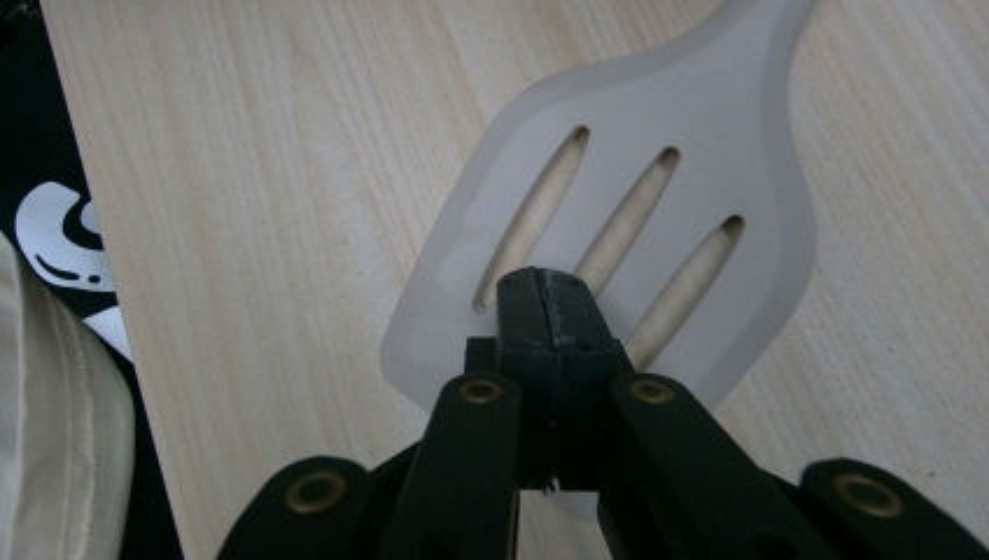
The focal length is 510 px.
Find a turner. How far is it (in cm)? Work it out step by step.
Position in the image: (630, 185)
Edge pixels: (444, 205), (810, 205)
Size in pixels = 810 - 444 = 366 px
Actual size ≈ 8.2 cm
Distance = focal length · actual size / size in pixels = 510 · 8.2 / 366 = 11.4 cm
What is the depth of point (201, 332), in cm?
12.8
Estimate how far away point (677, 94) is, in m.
0.117
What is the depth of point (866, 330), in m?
0.105
